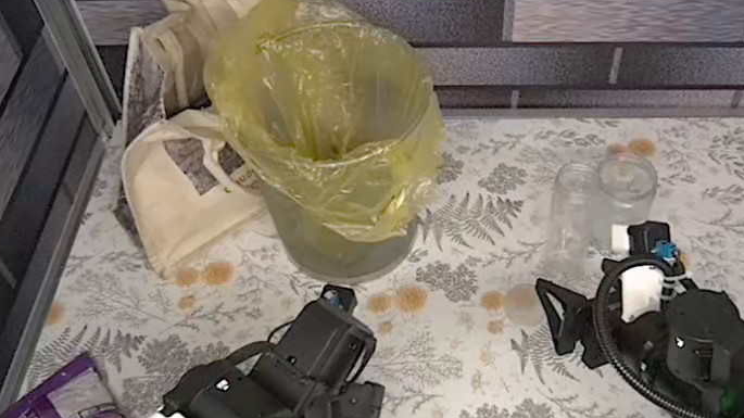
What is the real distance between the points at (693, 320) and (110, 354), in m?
0.709
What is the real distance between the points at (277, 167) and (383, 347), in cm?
29.2
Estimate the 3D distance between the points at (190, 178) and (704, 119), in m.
0.769
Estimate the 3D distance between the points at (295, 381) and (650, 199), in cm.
55.1
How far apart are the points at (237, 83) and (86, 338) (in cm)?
40.6
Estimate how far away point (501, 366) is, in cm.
96.7
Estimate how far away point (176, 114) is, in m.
0.995
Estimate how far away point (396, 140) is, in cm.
84.1
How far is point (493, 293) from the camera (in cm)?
101.8
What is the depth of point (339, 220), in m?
0.905
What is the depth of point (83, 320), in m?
1.006
